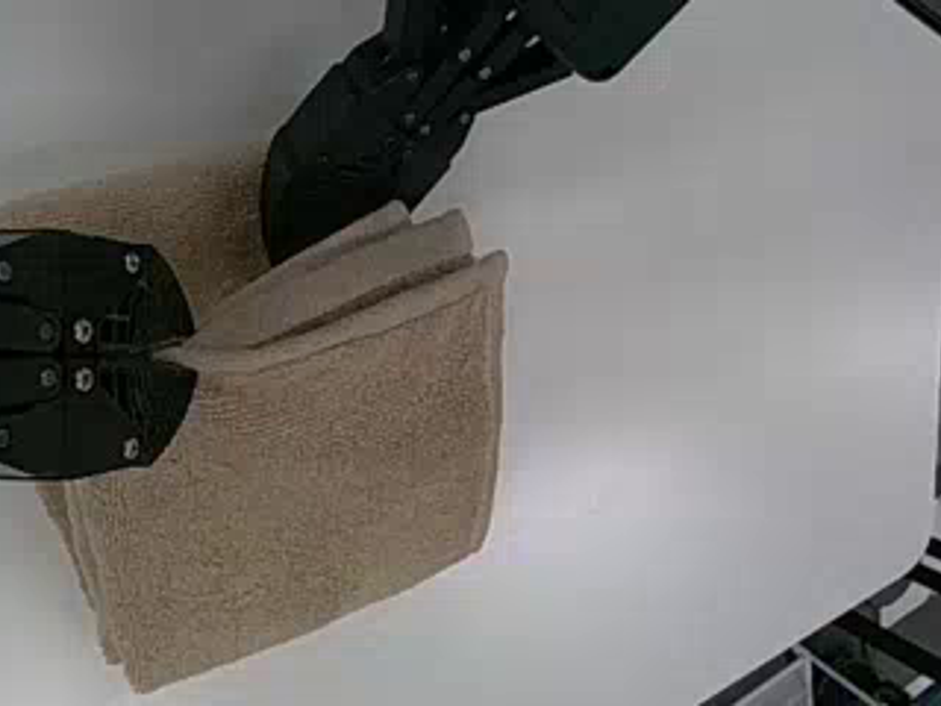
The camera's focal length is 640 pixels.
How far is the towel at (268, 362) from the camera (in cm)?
29.7
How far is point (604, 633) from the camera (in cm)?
42.2
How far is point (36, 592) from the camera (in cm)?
28.0
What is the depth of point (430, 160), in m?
0.24
